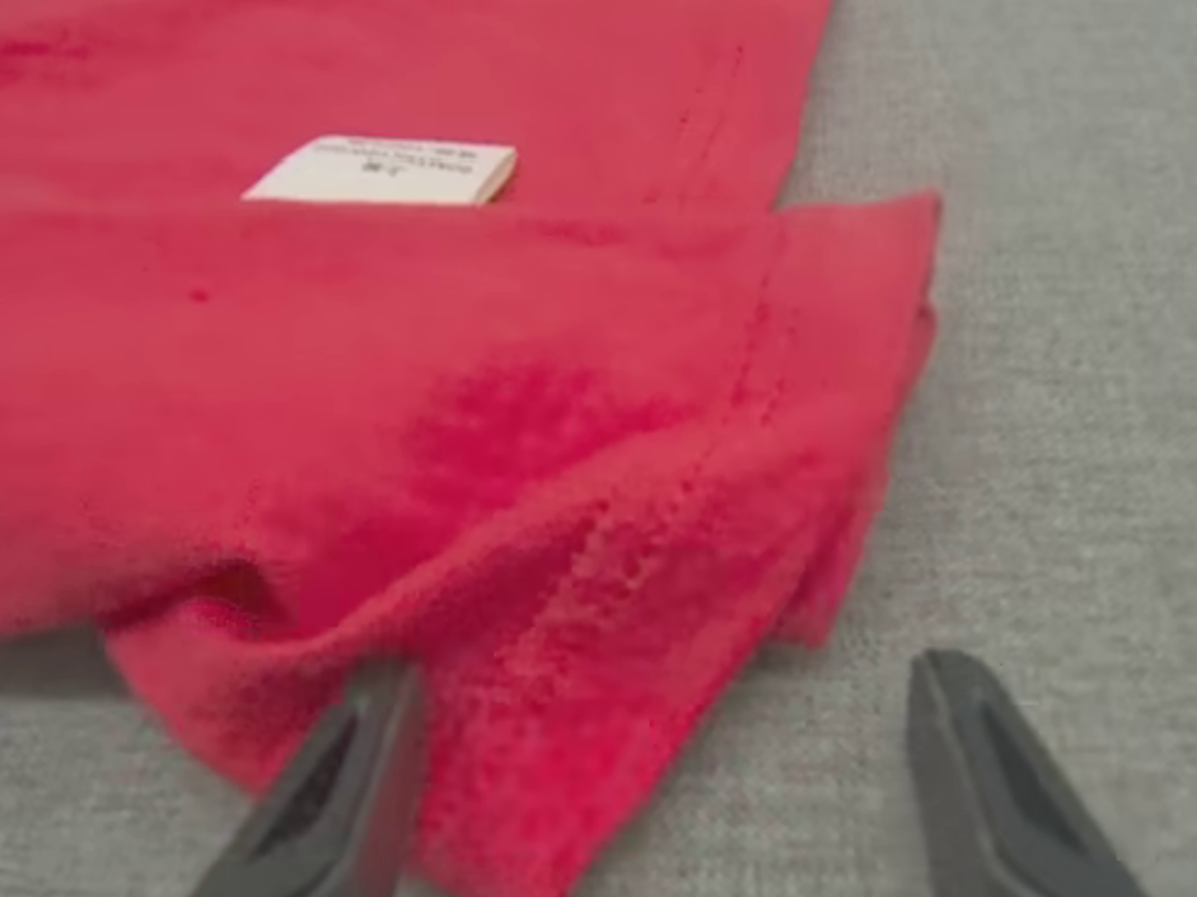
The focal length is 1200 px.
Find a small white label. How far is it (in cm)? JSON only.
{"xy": [470, 171], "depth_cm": 15.6}
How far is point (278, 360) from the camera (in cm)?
11.9
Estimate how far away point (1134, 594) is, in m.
0.11
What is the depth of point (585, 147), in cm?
16.5
